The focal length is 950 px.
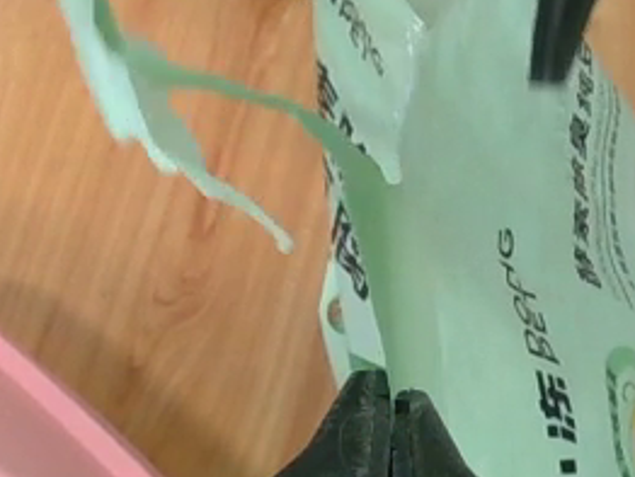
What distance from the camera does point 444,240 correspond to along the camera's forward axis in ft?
0.61

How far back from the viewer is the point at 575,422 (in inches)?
7.83

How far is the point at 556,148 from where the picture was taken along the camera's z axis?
0.800 ft

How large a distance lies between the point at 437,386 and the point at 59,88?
0.50 m

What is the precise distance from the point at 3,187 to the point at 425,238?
19.08 inches

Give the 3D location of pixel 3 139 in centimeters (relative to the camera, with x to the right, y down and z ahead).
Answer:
(-19.8, -6.3, 62.3)

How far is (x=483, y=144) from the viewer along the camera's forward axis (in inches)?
8.35

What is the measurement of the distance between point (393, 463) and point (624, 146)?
0.20 meters

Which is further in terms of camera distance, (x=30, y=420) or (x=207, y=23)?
(x=207, y=23)

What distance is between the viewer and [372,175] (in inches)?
6.61

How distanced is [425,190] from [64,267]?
42.5cm

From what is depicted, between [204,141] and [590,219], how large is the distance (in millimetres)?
338

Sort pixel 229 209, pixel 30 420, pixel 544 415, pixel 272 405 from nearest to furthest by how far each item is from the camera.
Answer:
pixel 544 415 → pixel 30 420 → pixel 272 405 → pixel 229 209

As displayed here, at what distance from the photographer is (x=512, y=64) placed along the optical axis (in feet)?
0.77

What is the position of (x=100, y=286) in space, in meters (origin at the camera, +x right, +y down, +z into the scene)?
(-0.124, 0.029, 0.558)

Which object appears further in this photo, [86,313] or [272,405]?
[86,313]

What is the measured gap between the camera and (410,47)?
202 millimetres

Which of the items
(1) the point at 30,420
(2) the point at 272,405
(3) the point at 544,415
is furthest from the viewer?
(2) the point at 272,405

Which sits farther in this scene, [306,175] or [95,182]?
[95,182]

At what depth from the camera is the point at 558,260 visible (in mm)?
225

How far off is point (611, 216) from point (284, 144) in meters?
0.29

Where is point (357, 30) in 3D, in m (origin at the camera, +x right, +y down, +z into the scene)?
(0.009, -0.045, 0.209)

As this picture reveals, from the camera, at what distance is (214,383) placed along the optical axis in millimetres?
508
